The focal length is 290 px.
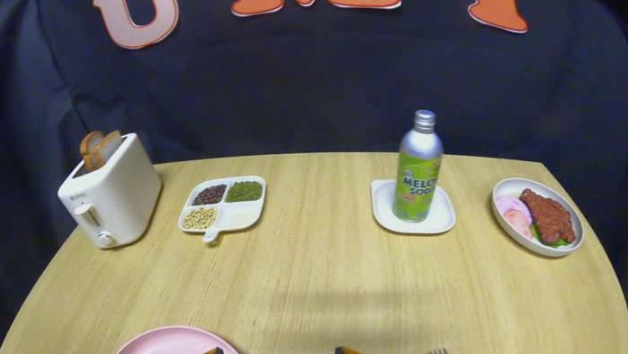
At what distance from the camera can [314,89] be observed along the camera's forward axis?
0.662 metres

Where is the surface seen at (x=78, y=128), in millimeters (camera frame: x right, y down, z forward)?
(-797, -251, 784)

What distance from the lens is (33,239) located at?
24.76 inches

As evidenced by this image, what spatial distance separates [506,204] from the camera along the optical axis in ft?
1.461

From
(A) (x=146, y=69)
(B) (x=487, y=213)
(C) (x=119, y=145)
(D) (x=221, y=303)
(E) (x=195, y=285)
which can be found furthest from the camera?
(A) (x=146, y=69)

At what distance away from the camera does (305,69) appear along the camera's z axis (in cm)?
63.3

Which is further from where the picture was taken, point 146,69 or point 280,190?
point 146,69

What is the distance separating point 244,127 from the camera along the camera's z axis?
30.03 inches

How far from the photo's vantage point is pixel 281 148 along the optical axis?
0.784 meters

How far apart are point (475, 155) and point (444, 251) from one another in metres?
0.399

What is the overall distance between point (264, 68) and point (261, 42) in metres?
0.075

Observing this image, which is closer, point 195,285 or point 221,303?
point 221,303

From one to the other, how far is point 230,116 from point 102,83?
473 millimetres

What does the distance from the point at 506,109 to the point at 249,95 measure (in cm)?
61.8

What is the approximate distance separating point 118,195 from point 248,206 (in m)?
0.241

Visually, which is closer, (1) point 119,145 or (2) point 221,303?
(2) point 221,303

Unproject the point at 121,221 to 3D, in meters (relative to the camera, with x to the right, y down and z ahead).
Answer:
(-0.344, 0.076, 0.445)

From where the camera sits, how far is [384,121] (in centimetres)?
67.9

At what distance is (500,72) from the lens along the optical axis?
1.736ft

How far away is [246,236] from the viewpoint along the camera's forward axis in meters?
0.470

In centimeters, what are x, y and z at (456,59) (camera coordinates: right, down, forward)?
(31.1, -31.0, 54.2)

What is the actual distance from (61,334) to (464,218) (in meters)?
0.728

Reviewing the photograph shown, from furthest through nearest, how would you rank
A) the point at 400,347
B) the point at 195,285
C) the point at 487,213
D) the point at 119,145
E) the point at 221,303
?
the point at 119,145 → the point at 487,213 → the point at 195,285 → the point at 221,303 → the point at 400,347
